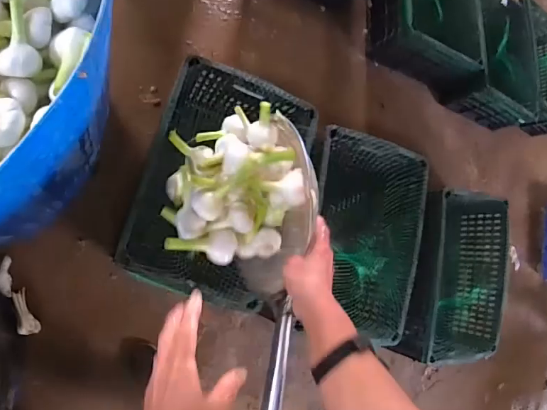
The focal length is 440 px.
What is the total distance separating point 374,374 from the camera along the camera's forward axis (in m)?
0.390

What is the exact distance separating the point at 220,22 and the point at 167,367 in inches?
39.36

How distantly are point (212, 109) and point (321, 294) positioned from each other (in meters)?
0.527

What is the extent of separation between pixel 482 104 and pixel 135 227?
1.182 metres

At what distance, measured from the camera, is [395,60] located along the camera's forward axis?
4.188 feet

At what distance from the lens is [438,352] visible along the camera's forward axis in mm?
1095

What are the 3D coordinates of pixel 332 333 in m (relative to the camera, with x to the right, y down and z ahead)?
(0.068, 0.136, 0.456)

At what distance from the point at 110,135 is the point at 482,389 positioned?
1622 millimetres

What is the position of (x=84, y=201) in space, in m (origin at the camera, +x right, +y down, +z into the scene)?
(-0.433, -0.010, 0.936)

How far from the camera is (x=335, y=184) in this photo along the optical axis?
3.084ft

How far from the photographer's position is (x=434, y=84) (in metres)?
1.339

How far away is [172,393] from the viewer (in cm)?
33.7

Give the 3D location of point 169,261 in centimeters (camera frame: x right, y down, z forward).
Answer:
(-20.2, 11.0, 82.9)

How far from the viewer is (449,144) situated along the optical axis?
1.438 metres

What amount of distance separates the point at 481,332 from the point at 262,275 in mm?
886

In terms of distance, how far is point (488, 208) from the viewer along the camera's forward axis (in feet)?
3.809

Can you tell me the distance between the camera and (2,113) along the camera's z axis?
0.428 metres
